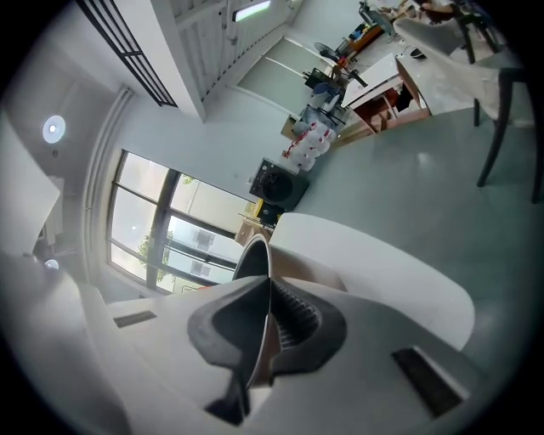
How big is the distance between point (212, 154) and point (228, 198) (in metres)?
1.046

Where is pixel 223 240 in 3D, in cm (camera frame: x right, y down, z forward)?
(-120.8, 61.8, 304.4)

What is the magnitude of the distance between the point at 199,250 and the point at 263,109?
3.762m

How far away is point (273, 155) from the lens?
2.711 meters

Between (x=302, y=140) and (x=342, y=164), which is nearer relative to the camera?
(x=342, y=164)

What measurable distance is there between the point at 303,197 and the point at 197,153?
233.9 centimetres

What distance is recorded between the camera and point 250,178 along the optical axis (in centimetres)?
213.8

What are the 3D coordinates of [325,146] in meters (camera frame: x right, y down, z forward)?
(0.913, -1.195, 1.981)

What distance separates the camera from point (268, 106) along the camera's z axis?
2487mm

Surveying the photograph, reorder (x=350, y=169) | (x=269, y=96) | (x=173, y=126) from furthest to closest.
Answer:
(x=269, y=96), (x=173, y=126), (x=350, y=169)

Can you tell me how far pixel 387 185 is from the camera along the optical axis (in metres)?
0.776

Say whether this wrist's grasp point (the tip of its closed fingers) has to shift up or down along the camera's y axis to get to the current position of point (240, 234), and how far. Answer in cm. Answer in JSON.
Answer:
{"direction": "down", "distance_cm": 34.6}

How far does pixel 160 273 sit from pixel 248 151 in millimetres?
3955

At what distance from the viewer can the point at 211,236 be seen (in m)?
2.953

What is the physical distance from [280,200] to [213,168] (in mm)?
1610

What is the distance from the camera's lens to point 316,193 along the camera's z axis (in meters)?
1.738

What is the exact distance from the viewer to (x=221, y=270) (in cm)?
313.1

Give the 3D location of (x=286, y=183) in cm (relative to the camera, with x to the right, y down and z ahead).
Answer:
(22.9, -51.4, 200.3)

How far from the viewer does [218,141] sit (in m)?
2.390

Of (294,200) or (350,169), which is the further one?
(294,200)

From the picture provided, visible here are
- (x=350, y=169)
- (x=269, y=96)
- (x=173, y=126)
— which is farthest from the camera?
(x=269, y=96)

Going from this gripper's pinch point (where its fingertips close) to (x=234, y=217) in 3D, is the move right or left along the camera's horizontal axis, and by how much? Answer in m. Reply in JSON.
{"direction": "left", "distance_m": 0.915}

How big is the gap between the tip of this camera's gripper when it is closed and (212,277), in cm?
379.0

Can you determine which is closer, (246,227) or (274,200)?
(274,200)

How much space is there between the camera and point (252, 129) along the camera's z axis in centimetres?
251.2

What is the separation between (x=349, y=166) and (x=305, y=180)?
0.835 m

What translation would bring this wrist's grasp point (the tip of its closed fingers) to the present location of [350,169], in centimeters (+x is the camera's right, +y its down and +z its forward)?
(87.0, -55.9, 114.0)
